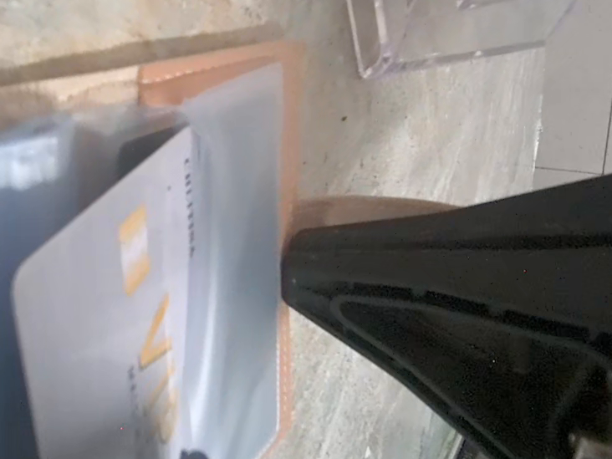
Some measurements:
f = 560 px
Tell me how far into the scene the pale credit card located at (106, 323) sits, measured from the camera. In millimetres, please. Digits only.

85

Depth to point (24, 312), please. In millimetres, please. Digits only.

68

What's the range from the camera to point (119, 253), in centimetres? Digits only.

9

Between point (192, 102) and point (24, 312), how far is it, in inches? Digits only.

2

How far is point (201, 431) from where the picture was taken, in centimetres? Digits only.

13

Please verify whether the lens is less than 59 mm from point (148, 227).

no

